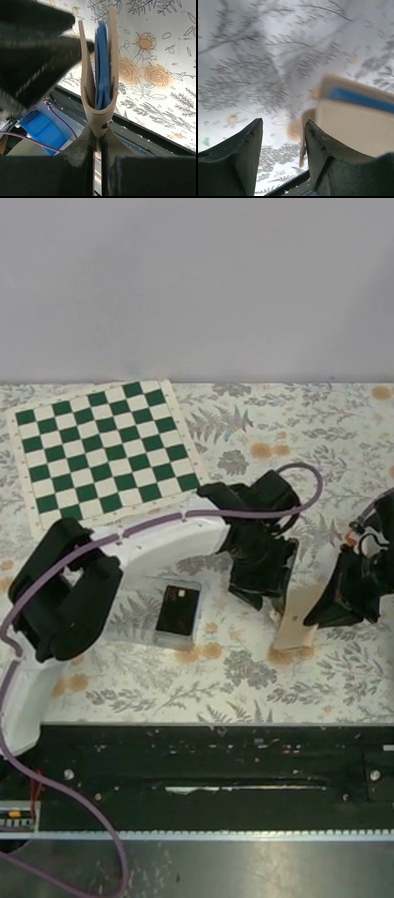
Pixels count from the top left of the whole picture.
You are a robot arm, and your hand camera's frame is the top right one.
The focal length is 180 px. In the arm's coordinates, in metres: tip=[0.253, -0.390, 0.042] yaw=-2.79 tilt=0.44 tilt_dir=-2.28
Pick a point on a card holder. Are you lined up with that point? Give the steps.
Card holder: at (377, 122)
Going straight down, the gripper lands at: (271, 101)
Error right in the image ≈ 0.044 m
Error up in the image ≈ 0.029 m (as if seen from straight overhead; perspective puts the point's pixel below the landing spot)
Image right, in the arm's axes = (cos(yaw), sin(yaw)) = (cos(-2.79), sin(-2.79)) = (-0.939, -0.344)
Image up, in the arm's axes = (-sin(yaw), cos(yaw)) = (0.344, -0.939)
Move = error right × image right + error up × image up = 0.044 × (-0.939, -0.344) + 0.029 × (0.344, -0.939) = (-0.031, -0.042) m
Goal = tip + move = (0.253, -0.390) + (-0.031, -0.042) = (0.222, -0.432) m
Distance to move = √((-0.031)² + (-0.042)²) = 0.052 m
Lined up (within 0.02 m)? 0.052 ≥ 0.02, so no
